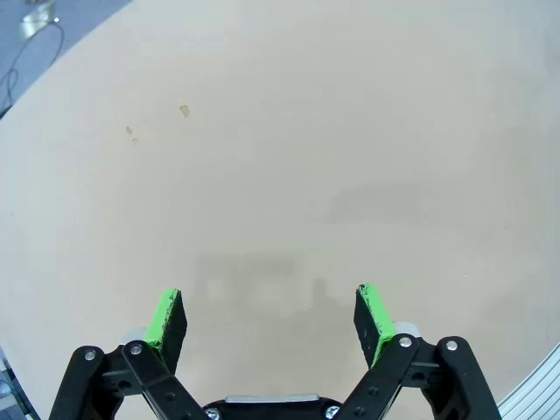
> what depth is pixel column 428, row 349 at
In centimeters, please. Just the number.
9.4
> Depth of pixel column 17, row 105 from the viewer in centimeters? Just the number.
29.2
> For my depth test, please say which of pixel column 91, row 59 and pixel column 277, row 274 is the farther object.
pixel column 91, row 59
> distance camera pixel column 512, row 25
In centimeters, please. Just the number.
25.6
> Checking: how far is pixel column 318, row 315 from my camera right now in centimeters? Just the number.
24.0
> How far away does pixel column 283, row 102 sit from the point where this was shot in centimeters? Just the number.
26.1
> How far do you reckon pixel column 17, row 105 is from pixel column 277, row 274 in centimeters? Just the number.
39.0
